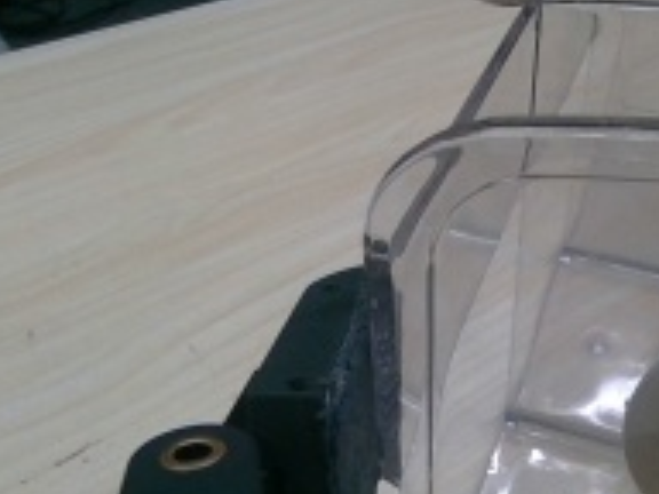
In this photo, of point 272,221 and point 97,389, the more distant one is point 272,221.
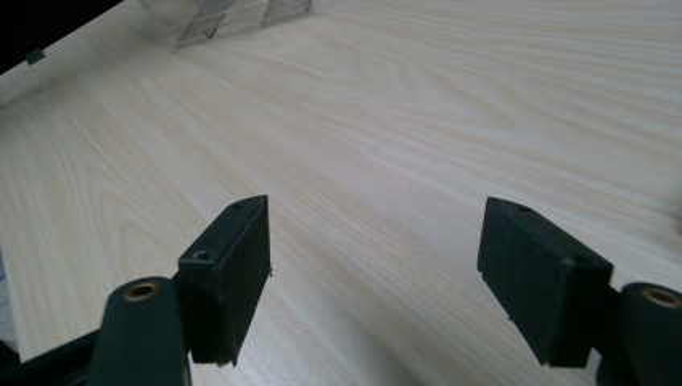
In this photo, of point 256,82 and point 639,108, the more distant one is point 256,82.
